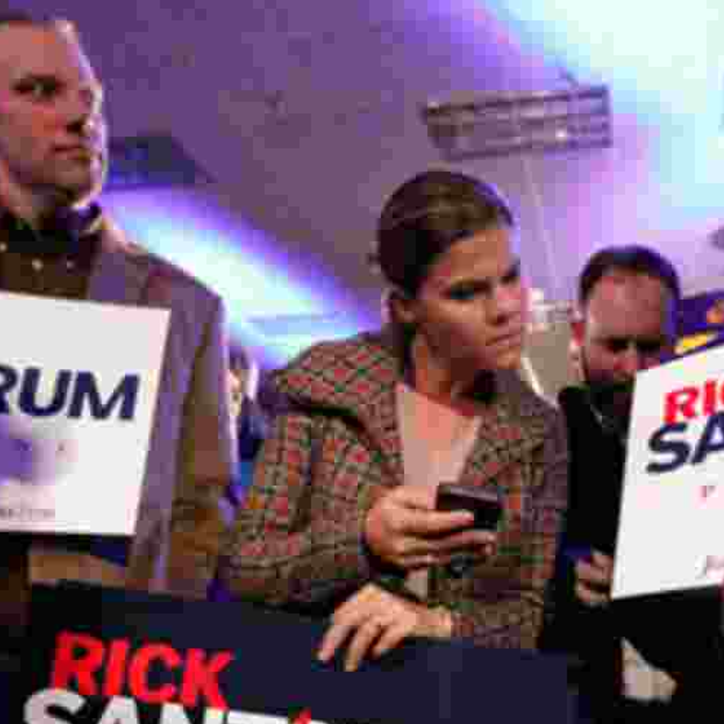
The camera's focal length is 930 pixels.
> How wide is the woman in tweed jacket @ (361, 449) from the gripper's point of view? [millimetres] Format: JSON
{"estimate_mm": 394}
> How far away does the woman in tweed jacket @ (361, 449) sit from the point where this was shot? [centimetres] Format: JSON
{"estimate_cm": 122.6}
